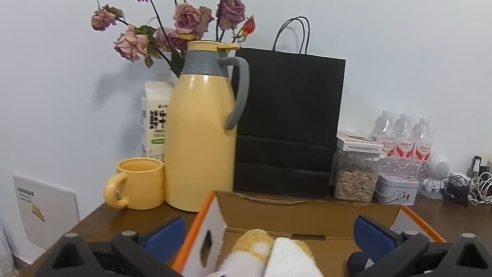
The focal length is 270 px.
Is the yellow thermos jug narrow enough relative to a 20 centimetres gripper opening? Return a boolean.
true
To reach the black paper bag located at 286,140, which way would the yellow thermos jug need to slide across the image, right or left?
right
